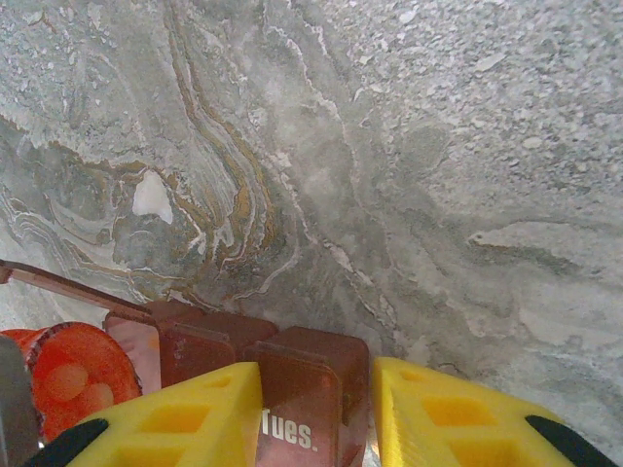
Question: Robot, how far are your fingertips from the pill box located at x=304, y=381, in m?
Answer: 0.006

